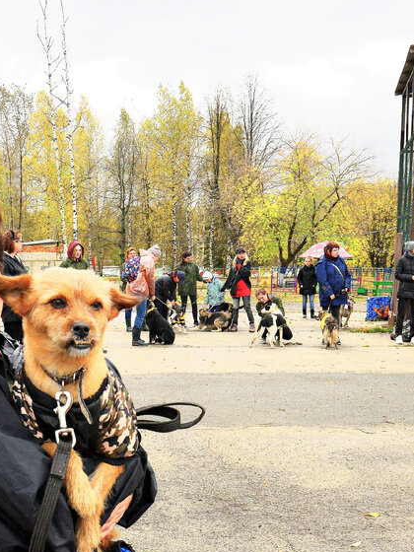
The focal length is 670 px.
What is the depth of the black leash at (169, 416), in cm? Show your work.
Opposite edges: (136, 420), (205, 414)
True size: about 20.4 cm
Size in pixels = sqrt((205 - 136)^2 + (420 - 414)^2) = 69 px
Distance from the camera = focal length * true size / size in pixels = 670 * 20.4 / 69 = 198.1 cm
